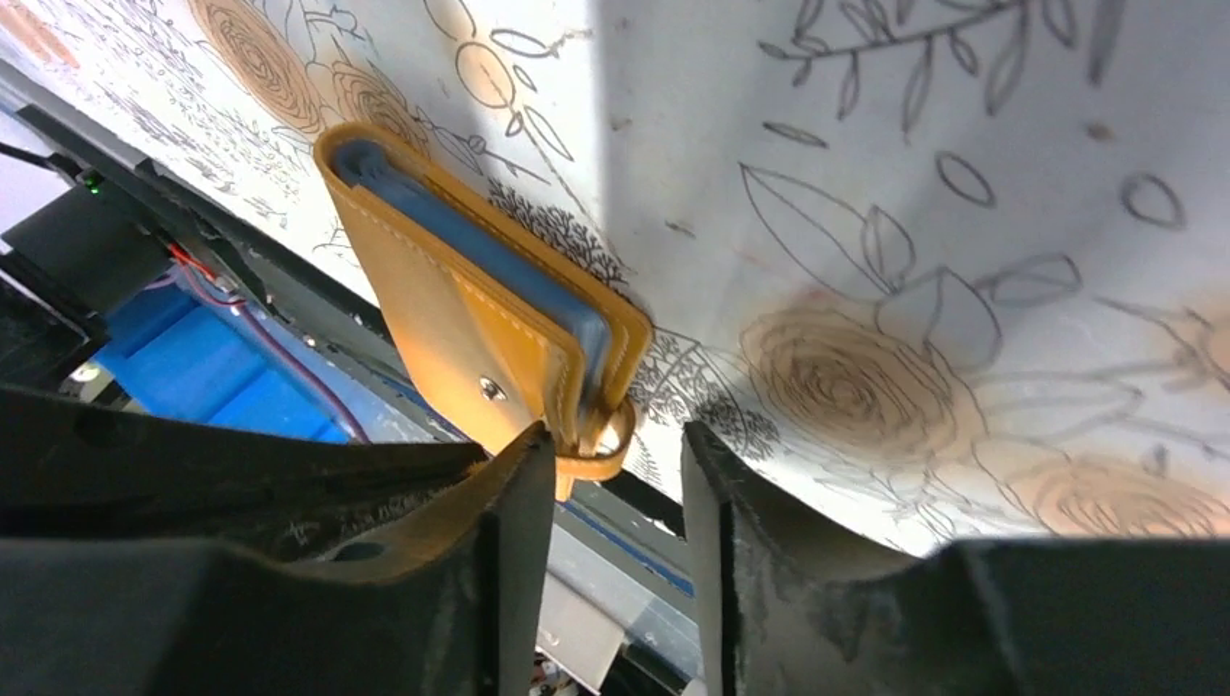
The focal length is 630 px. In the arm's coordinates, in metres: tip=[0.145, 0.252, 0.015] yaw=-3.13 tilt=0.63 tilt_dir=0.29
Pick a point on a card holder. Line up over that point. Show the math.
Card holder: pixel (498, 358)
Where the gripper would land: (627, 419)
Offset right in the picture ≈ -0.027 m
Offset up in the picture ≈ 0.018 m
Picture right, in the arm's axes = (cos(yaw), sin(yaw)) = (cos(-3.13), sin(-3.13)) = (-1.000, -0.012)
Picture up, in the arm's axes = (-sin(yaw), cos(yaw)) = (0.012, -1.000)
Move = offset right × picture right + offset up × picture up = -0.027 × (-1.000, -0.012) + 0.018 × (0.012, -1.000) = (0.027, -0.018) m
Goal = tip + move = (0.145, 0.252) + (0.027, -0.018) = (0.172, 0.234) m
Length of the move = √(0.027² + (-0.018)²) = 0.032 m
Lined up to begin with (within 0.02 m)? 0.032 ≥ 0.02, so no
